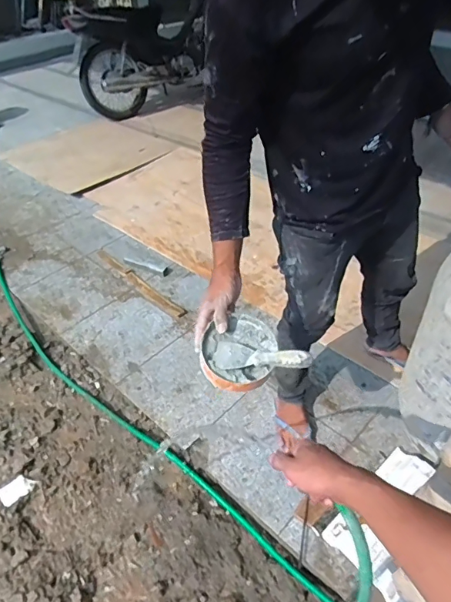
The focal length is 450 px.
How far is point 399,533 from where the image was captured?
47.0cm

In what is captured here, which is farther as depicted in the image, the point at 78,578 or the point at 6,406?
the point at 6,406

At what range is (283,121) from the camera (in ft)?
2.660

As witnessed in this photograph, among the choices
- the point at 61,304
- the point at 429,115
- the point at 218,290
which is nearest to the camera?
the point at 218,290

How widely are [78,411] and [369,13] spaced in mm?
1492

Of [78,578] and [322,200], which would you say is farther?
[78,578]

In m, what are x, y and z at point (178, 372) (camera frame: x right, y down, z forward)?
(-0.181, 0.272, 1.719)

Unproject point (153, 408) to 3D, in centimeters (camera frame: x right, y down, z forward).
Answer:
(-26.0, 38.7, 162.3)

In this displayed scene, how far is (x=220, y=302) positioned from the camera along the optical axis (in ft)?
2.910

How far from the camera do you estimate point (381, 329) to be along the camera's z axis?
1.540m

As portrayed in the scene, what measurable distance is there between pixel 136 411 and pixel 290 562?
70.4 centimetres

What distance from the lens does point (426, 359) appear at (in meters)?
1.179

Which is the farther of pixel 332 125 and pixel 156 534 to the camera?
pixel 156 534

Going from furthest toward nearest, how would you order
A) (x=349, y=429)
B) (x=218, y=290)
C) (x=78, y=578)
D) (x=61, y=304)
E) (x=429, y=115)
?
(x=61, y=304)
(x=349, y=429)
(x=78, y=578)
(x=429, y=115)
(x=218, y=290)

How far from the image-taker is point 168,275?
83.41 inches

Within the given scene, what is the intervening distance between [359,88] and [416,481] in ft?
3.809

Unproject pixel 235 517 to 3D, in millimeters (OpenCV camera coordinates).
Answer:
(29, 660, 1369)

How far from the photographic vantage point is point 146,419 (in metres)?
1.601

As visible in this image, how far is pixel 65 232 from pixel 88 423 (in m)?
1.187

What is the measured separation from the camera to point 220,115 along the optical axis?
784 millimetres

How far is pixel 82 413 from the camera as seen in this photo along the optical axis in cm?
163.9

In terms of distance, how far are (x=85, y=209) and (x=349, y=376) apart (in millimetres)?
1744

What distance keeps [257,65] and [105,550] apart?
1.337 metres
